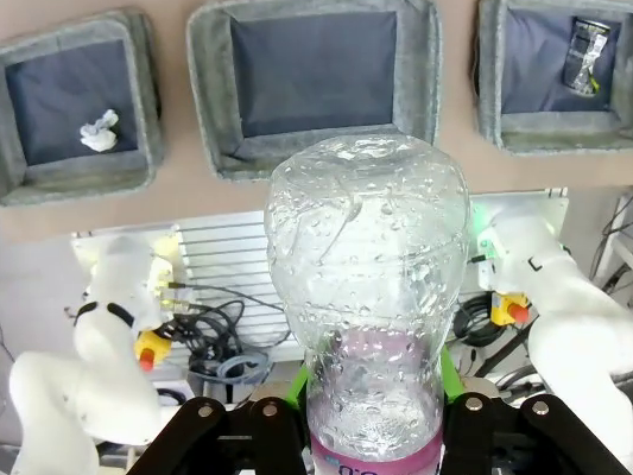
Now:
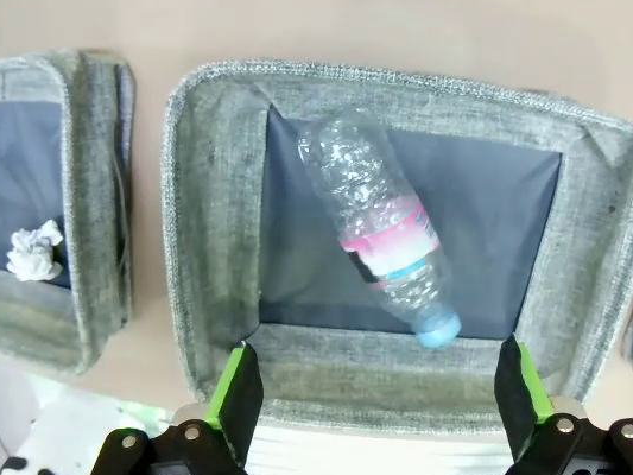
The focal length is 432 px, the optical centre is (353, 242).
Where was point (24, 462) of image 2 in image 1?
[95, 304]
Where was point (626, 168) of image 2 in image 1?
[426, 12]
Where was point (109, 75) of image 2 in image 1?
[138, 20]
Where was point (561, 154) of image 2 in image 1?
[394, 12]
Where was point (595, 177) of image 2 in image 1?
[416, 21]
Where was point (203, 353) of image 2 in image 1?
[218, 158]
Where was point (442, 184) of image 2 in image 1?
[329, 40]
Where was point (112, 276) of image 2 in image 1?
[157, 127]
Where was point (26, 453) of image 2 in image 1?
[94, 299]
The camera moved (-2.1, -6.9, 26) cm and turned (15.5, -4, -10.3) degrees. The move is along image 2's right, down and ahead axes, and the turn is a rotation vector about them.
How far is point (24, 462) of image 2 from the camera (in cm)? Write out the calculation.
In image 1: (95, 304)
Lens distortion: too large to triangulate
Depth ≈ 36.2 cm
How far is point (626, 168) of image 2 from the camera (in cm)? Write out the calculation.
In image 1: (426, 12)
Lens distortion: too large to triangulate
Depth ≈ 23.8 cm
